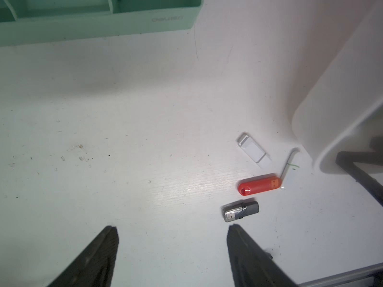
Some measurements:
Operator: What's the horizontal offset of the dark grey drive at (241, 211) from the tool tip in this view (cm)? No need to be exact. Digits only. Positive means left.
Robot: -10
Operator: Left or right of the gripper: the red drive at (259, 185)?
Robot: right
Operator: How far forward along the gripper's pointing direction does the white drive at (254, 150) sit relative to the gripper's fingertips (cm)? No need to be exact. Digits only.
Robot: 13
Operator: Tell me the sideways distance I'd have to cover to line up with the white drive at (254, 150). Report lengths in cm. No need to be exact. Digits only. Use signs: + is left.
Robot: -11
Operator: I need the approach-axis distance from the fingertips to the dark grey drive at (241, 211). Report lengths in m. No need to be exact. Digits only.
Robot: 0.11
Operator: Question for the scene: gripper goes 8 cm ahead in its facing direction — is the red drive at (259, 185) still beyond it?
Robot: Yep
